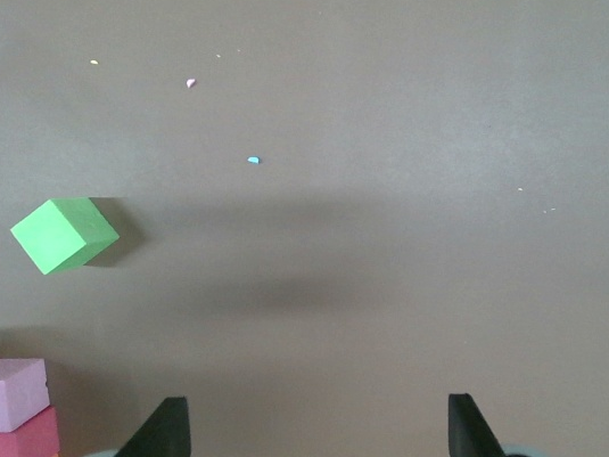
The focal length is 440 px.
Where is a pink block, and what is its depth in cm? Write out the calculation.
Position in the image: (16, 394)
Edge pixels: (15, 359), (15, 427)
Span in pixels = 427 - 359 = 68 px
True span ≈ 8.0 cm
Depth = focal length × true span / span in pixels = 440 × 8.0 / 68 = 51.8 cm
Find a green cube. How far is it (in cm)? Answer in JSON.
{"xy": [66, 231], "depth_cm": 44.8}
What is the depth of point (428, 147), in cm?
46.9
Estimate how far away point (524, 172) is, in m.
0.464
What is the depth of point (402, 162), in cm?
47.3
